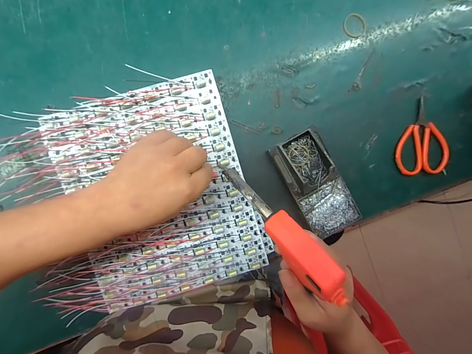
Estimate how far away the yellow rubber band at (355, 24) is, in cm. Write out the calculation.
Edge pixels: (354, 12), (354, 38)
True size parallel to the image plane ≈ 3.7 cm
Size in pixels = 38 - 12 = 26 px
Focal length ≈ 210 px
Distance = focal length · true size / size in pixels = 210 · 3.7 / 26 = 29.9 cm
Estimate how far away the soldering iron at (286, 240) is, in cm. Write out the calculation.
Edge pixels: (218, 164), (348, 302)
True size parallel to the image plane ≈ 20.4 cm
Size in pixels = √((348 - 218)² + (302 - 164)²) = 190 px
Distance = focal length · true size / size in pixels = 210 · 20.4 / 190 = 22.5 cm
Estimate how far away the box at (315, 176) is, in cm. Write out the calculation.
Edge pixels: (290, 137), (341, 231)
True size parallel to the image plane ≈ 15.6 cm
Size in pixels = √((341 - 290)² + (231 - 137)²) = 107 px
Distance = focal length · true size / size in pixels = 210 · 15.6 / 107 = 30.6 cm
